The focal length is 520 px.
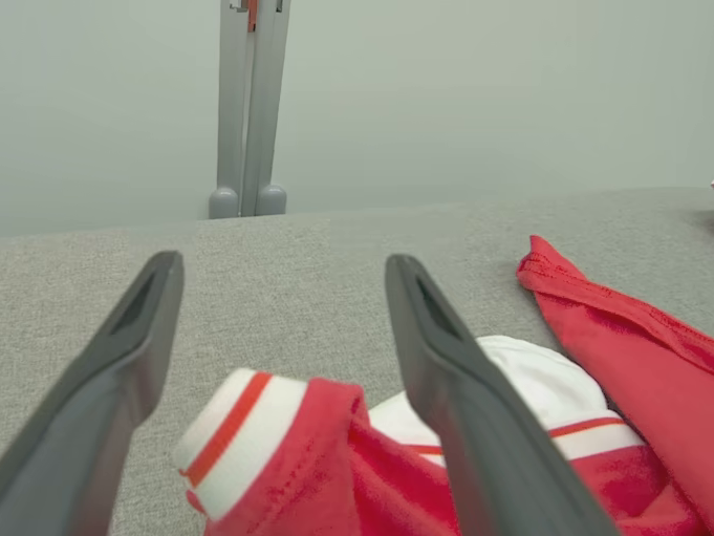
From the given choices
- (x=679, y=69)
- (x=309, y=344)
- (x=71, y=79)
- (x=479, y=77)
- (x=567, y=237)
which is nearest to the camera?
(x=309, y=344)

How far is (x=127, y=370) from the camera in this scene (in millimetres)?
74

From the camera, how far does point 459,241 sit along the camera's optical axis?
0.406 meters

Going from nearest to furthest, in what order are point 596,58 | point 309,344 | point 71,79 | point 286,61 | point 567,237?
point 309,344
point 567,237
point 71,79
point 286,61
point 596,58

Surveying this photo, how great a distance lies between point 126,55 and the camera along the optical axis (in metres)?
0.519

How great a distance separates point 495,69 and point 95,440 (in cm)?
76.4

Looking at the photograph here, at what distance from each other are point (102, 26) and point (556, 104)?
649 millimetres

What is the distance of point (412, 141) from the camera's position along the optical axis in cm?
75.2

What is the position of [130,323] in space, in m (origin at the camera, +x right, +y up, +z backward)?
(-0.037, -0.009, -0.081)

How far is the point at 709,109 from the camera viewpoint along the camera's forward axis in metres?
0.962

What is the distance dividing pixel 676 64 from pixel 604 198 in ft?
1.590

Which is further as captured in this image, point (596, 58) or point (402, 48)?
point (596, 58)

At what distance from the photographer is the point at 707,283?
1.371 ft

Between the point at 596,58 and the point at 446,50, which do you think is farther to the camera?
the point at 596,58

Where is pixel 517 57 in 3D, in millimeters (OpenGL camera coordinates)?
(218, 290, -735)

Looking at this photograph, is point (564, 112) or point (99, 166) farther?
point (564, 112)

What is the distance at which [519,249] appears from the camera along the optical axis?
41.2 cm

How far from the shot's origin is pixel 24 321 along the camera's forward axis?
0.826 feet

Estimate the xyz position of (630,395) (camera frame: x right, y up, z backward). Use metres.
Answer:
(0.126, -0.059, -0.266)

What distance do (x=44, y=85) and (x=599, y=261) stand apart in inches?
21.95

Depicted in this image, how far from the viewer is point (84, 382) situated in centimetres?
6.9

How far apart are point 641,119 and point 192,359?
899 mm

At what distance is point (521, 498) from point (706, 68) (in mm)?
1051
